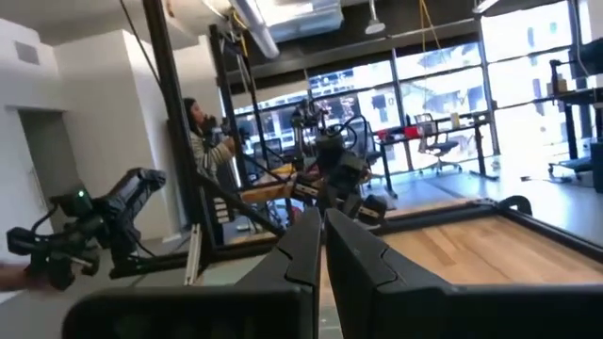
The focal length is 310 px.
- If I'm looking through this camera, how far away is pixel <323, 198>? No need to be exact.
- Pixel <323, 198> sits about 23 in away.
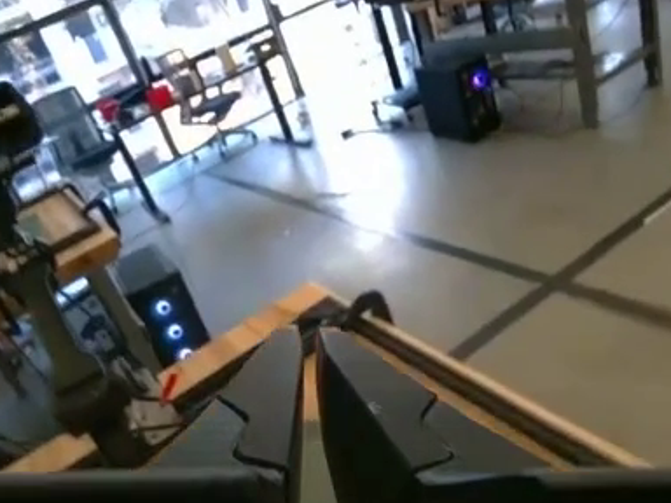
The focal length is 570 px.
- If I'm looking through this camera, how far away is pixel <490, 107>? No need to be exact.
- Pixel <490, 107> sits about 140 in away.
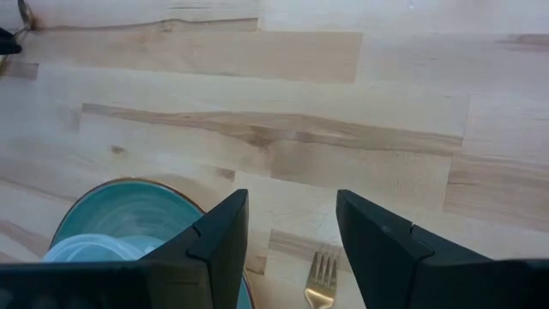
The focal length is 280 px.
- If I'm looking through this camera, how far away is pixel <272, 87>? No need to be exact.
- Pixel <272, 87> sits about 10 in away.
